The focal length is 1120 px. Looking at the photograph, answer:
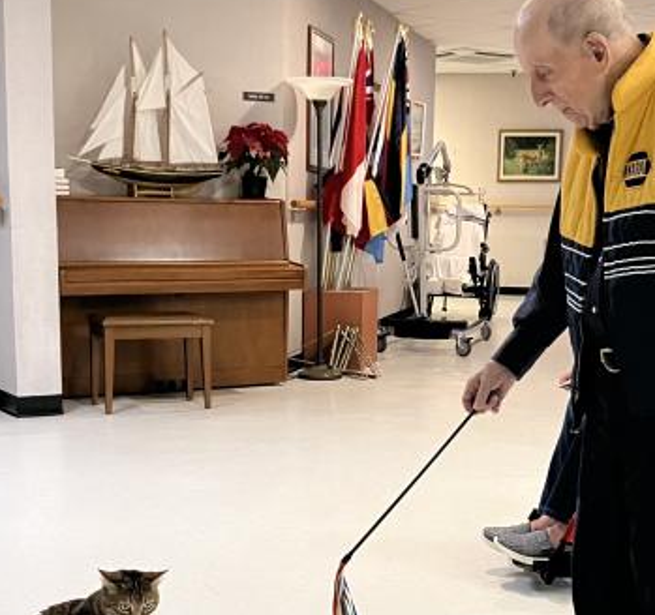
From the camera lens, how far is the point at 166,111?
21.2ft

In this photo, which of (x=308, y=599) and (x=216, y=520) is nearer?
(x=308, y=599)

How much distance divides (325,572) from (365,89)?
4246mm

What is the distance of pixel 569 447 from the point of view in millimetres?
2921

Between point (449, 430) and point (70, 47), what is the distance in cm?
305

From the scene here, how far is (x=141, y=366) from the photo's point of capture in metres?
6.19

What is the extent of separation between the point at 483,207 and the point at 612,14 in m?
8.49

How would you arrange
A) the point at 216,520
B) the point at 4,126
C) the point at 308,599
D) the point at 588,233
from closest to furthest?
1. the point at 588,233
2. the point at 308,599
3. the point at 216,520
4. the point at 4,126

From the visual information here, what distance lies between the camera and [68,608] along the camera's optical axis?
7.38 feet

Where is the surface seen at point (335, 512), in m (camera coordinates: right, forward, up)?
(0.03, 3.87, -0.72)

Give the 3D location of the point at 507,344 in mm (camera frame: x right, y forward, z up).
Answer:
(373, 2306, -76)

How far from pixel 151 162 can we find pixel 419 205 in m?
3.89

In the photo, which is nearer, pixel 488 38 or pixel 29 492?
pixel 29 492

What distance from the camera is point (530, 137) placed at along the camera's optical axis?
13.9 m

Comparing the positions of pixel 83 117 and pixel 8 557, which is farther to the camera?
pixel 83 117

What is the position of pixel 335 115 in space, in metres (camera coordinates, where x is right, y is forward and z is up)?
(0.05, 7.28, 1.23)

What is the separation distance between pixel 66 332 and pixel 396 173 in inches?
94.2

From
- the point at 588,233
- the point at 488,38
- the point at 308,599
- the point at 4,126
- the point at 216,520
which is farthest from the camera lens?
the point at 488,38

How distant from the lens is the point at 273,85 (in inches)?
276

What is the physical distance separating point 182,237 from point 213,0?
5.09ft

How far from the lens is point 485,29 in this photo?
10.4 m

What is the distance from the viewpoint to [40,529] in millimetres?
3640

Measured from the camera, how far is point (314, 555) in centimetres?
339
